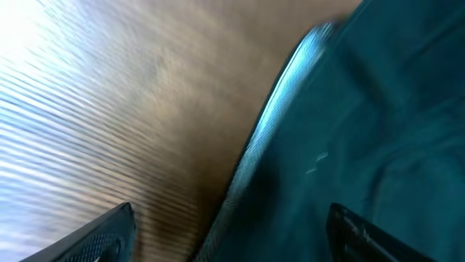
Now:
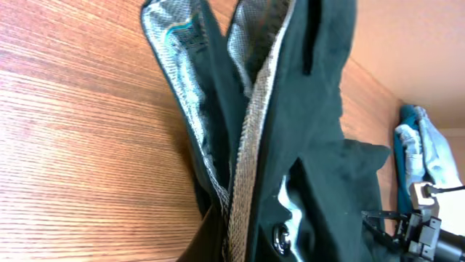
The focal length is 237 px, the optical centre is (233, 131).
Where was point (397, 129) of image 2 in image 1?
out of view
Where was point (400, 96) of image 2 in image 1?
out of view
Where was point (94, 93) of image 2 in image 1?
[245, 44]
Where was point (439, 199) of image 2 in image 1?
out of view
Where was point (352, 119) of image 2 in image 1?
out of view
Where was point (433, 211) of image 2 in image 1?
out of view
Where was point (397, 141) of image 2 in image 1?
out of view
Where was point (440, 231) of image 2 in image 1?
out of view
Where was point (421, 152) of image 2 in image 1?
out of view
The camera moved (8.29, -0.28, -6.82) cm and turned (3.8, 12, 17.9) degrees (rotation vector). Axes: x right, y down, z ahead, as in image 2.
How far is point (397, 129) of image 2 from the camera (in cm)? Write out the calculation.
Same point in image 1: out of view, so can't triangulate
Depth by eye ≈ 60.3 cm
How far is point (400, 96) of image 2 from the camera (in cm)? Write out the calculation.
Same point in image 1: out of view, so can't triangulate
Depth by eye ≈ 67.7 cm
